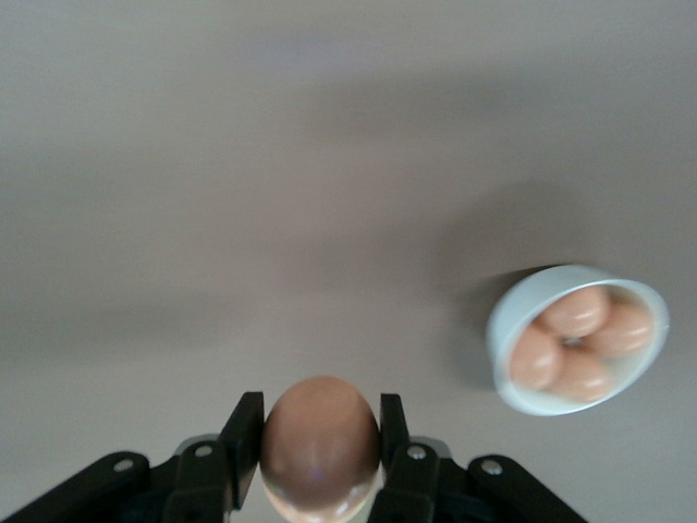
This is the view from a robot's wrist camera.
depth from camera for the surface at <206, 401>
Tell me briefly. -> About 33 cm.
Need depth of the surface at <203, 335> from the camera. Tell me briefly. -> 30 cm from the camera.
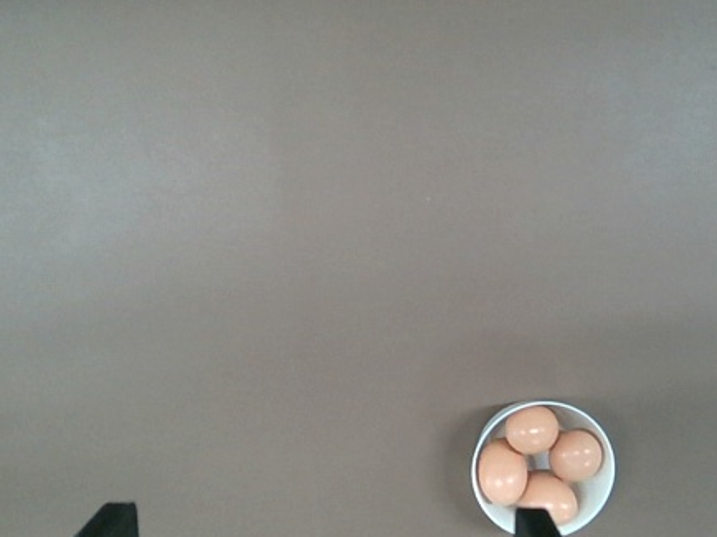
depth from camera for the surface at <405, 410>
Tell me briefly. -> About 56 cm.
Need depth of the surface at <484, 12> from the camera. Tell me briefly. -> 54 cm from the camera.
